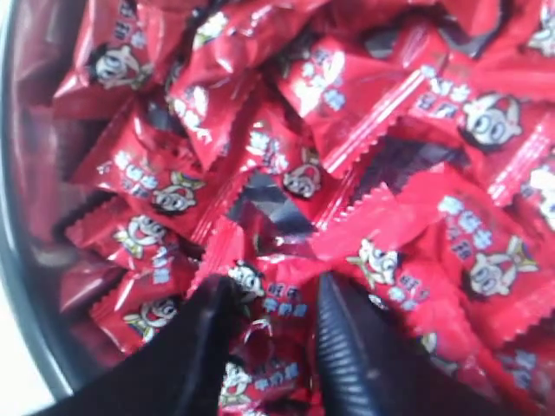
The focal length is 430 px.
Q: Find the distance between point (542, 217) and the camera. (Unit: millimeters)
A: ~88 millimeters.
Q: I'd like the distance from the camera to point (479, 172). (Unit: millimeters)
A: ~93 millimeters.
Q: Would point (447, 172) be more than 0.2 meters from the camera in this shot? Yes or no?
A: No.
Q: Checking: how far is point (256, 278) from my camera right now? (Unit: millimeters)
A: ~105 millimeters.
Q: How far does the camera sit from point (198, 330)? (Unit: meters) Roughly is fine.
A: ~0.09 meters.
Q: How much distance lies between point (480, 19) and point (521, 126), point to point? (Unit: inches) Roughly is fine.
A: ~1 inch.
